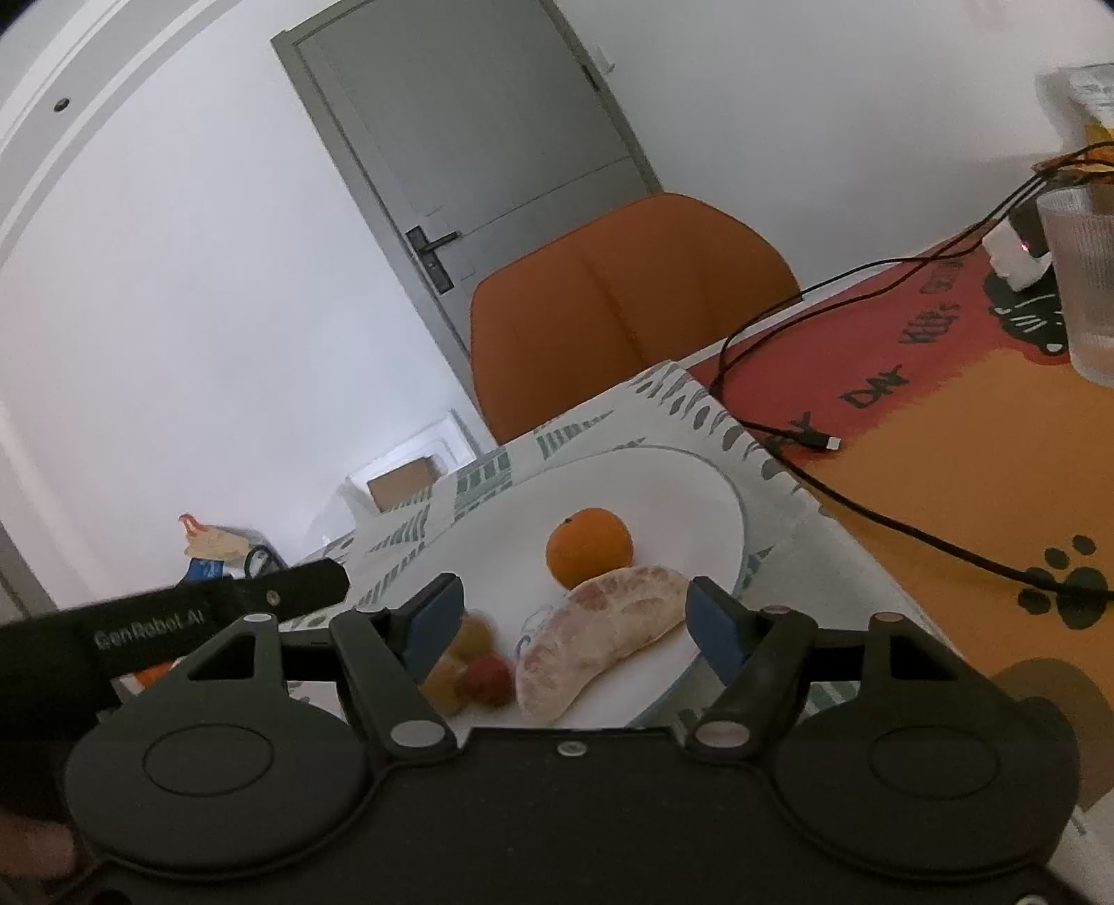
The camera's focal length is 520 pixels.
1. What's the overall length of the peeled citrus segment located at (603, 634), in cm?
8.5 centimeters end to end.
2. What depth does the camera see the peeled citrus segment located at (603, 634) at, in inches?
It's 8.1 inches away.
